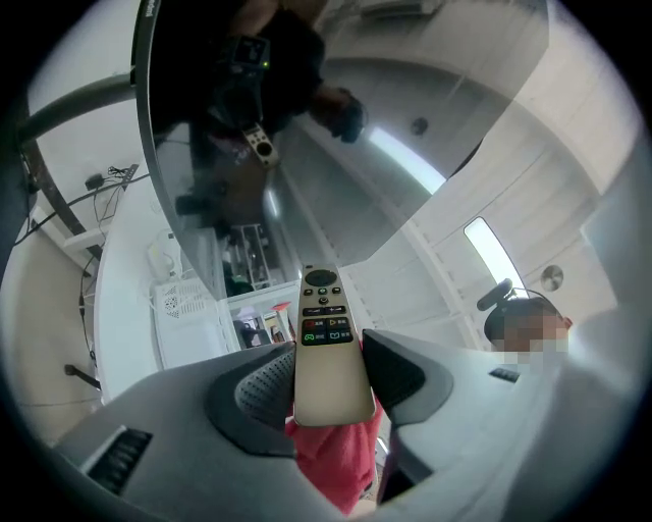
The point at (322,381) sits 74 millimetres from the camera.
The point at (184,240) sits 196 millimetres from the camera.
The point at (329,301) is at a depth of 110 millimetres.
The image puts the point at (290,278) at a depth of 550 millimetres.
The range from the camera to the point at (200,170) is 133 millimetres.
